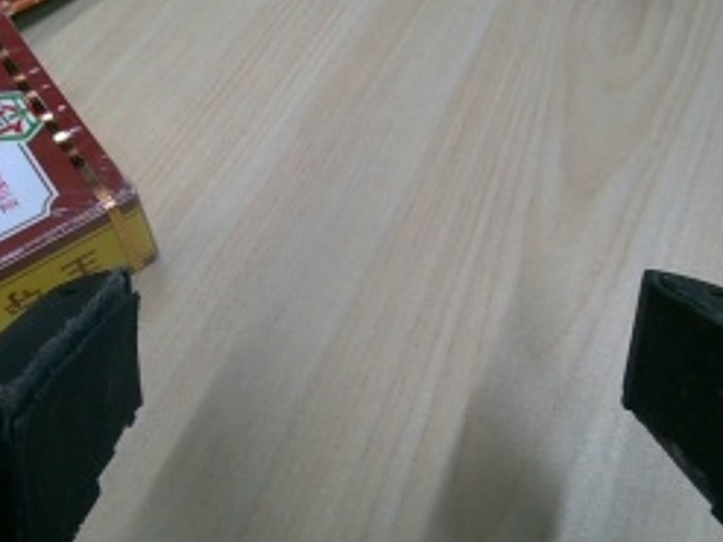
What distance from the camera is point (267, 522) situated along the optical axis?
109 millimetres

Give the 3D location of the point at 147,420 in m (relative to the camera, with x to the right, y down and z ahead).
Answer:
(-0.039, 0.027, 0.115)

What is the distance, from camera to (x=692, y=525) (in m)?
0.116

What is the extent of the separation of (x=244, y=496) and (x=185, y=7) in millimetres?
127

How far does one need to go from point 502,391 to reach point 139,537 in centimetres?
7.1

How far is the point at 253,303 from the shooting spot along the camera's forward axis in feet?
0.421

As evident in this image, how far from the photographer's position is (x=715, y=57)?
0.577ft

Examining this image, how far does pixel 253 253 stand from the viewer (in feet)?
0.438

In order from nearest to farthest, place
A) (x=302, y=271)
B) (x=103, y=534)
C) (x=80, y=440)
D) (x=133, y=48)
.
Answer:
1. (x=80, y=440)
2. (x=103, y=534)
3. (x=302, y=271)
4. (x=133, y=48)

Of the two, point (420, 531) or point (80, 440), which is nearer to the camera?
point (80, 440)

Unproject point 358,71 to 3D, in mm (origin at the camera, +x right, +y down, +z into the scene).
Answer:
(-1, -51, 162)

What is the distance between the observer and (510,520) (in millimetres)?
113

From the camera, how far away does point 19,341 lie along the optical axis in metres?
0.068

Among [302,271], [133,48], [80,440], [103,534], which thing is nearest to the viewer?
[80,440]

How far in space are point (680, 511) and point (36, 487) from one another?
107 millimetres

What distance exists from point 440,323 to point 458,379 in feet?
0.039

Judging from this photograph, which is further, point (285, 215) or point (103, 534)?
point (285, 215)

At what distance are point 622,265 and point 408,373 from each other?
0.055 metres

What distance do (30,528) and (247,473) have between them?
0.178ft

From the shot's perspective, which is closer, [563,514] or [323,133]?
[563,514]

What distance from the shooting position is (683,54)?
0.175 metres

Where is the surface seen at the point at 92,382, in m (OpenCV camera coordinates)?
(-0.032, 0.013, 0.075)

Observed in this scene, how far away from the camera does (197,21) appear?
0.165 m
